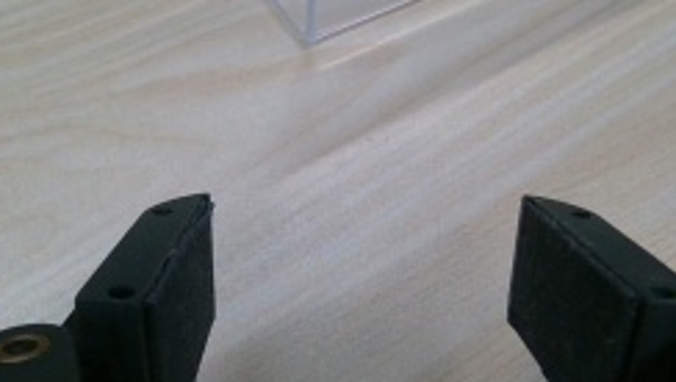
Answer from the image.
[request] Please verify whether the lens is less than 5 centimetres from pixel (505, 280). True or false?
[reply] False
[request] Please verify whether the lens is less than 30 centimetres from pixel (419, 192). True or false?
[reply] True
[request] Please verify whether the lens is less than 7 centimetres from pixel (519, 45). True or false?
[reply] False
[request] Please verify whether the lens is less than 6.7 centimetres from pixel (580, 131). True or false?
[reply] False
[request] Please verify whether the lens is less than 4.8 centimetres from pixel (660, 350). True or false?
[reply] False
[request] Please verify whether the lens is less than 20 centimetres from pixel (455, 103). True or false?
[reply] True
